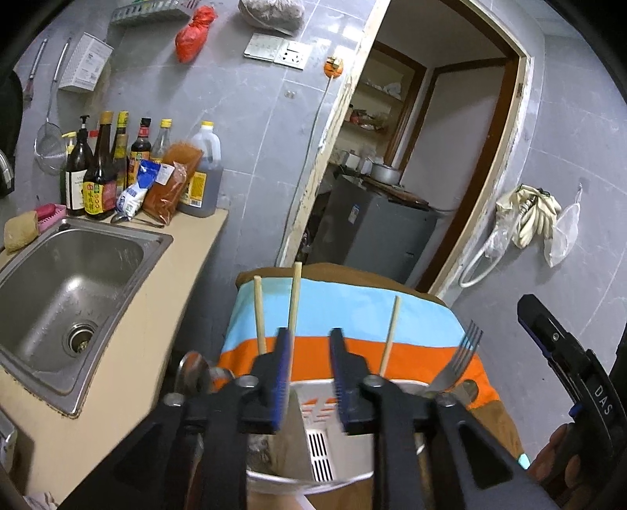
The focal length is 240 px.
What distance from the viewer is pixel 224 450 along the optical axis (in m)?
0.05

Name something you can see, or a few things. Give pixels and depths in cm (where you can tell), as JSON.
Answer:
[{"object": "beige counter", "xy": [129, 353], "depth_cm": 22.4}, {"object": "white slotted utensil holder", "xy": [319, 439], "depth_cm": 21.3}, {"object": "fork", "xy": [459, 361], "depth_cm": 16.0}, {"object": "spoon", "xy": [192, 371]}, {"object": "steel sink", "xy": [59, 290]}]

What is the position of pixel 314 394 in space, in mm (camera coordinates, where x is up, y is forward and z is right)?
(-94, 172, 4)

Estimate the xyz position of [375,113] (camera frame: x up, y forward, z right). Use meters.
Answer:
(1.387, 1.708, 0.567)

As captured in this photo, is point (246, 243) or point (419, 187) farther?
point (419, 187)

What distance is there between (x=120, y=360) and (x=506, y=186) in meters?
1.28

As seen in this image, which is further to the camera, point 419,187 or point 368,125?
point 368,125

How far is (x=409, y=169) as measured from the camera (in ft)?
5.38

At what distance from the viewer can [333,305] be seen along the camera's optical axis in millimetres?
427

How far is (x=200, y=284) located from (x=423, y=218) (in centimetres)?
116.7

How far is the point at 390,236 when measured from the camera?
4.058 feet

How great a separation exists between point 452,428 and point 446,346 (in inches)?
18.82

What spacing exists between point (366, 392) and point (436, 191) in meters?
1.57

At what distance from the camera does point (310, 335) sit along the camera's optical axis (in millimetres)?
351

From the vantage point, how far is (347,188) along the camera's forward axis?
1340 mm

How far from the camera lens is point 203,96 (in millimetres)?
483

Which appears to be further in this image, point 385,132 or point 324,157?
point 385,132

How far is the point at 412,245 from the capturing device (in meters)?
1.31
